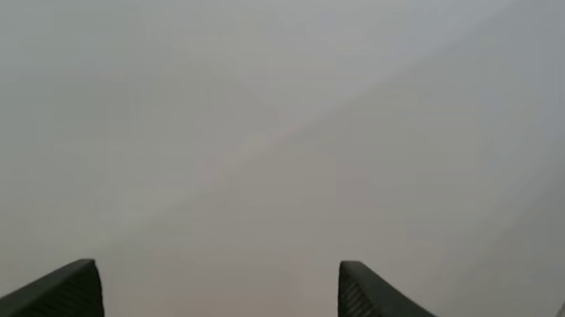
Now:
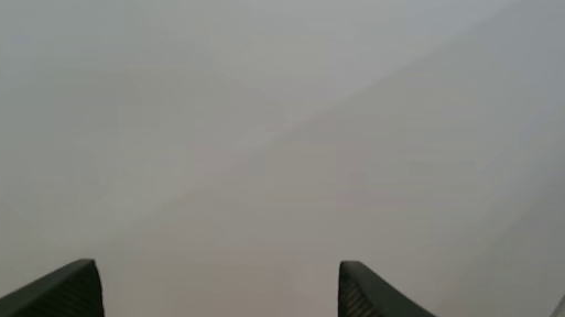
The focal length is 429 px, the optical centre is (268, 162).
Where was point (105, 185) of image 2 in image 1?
[103, 192]
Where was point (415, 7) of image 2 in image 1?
[412, 9]
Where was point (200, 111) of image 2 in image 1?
[198, 117]
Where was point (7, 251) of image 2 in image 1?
[6, 259]
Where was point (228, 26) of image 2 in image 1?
[224, 32]
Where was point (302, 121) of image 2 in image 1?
[300, 125]
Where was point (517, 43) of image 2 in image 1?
[514, 44]
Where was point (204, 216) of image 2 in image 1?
[203, 221]
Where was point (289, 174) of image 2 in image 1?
[287, 178]
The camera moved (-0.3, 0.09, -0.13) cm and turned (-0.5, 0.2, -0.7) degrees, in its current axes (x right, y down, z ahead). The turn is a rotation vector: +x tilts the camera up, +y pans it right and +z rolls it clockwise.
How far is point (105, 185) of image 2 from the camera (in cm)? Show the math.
In image 1: (103, 192)
Lens distortion: small
With the camera's turn undone = (103, 192) rotated by (0.5, -0.2, 0.7) degrees = (101, 186)
Parallax in x = 101 - 105 = -4 px, too small to triangulate
Estimated depth ~ 40.7 cm
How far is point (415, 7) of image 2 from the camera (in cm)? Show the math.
In image 1: (412, 9)
Lens distortion: small
With the camera's turn undone = (412, 9) rotated by (0.5, -0.2, 0.7) degrees = (413, 7)
Parallax in x = 413 - 415 = -2 px, too small to triangulate
Estimated depth ~ 32.1 cm
